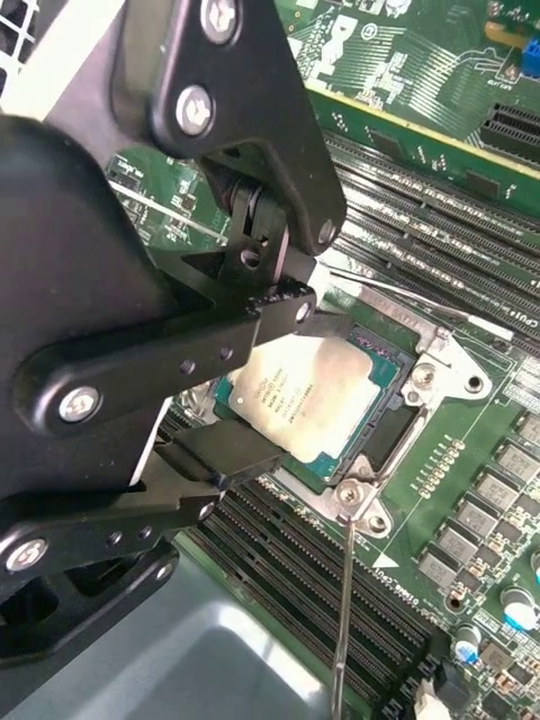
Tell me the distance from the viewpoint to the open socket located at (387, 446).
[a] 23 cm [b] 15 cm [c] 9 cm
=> b
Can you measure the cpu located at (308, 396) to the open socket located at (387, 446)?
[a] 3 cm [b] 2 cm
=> a
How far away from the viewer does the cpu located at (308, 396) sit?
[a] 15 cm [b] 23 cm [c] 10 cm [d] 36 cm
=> a
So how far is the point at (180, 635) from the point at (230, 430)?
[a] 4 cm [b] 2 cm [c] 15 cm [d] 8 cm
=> d
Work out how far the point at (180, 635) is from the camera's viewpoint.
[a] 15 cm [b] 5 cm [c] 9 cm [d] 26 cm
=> a
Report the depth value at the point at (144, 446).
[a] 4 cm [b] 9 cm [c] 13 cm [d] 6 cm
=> b
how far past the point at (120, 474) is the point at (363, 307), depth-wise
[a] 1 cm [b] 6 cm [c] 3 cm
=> b
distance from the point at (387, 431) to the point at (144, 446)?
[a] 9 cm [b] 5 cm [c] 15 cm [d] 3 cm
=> a
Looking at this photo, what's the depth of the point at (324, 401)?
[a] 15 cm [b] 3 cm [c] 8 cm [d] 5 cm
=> a
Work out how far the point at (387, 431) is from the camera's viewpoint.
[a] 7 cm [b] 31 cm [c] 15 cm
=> c
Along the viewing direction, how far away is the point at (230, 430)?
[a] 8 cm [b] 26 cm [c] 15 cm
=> c
